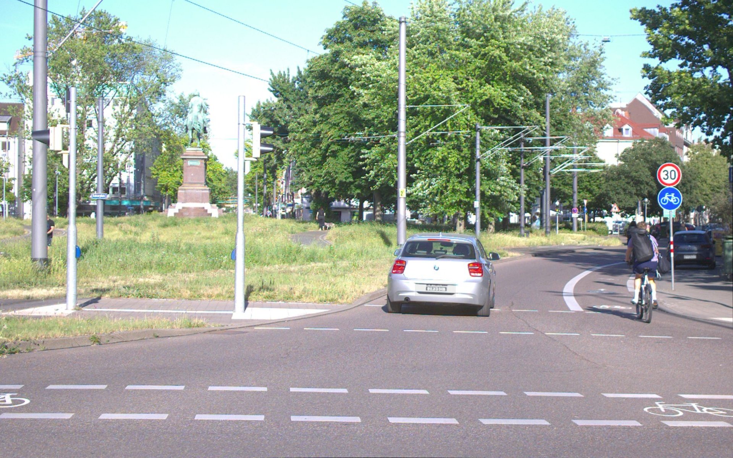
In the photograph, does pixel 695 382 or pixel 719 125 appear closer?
pixel 695 382

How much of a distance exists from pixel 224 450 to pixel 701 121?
3560 cm

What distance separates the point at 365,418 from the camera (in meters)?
9.99

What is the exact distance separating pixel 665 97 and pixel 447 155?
3502 centimetres

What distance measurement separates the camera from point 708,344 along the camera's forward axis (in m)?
18.3

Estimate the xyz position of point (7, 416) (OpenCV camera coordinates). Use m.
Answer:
(-2.66, 1.43, 9.78)

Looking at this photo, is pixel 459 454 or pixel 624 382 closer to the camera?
pixel 459 454

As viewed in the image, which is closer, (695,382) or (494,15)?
(695,382)

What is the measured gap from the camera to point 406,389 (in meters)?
11.9

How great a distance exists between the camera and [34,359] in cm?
1407

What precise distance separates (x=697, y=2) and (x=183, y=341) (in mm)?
30381

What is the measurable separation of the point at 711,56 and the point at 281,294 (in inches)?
878

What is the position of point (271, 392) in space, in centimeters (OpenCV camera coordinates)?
(-81, 146, 1147)

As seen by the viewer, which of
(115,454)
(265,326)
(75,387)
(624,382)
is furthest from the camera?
(265,326)

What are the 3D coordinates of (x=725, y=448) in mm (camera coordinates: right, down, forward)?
(2483, 1533, 8999)

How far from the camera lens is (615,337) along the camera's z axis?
1895 cm

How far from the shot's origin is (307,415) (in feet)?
33.2

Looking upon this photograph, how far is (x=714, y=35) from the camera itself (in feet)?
136

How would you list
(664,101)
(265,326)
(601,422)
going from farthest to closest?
(664,101)
(265,326)
(601,422)

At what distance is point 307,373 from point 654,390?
339 cm

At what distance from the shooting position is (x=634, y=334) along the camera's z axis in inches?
780

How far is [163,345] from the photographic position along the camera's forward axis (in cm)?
1592

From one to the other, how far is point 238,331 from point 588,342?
4.82 metres
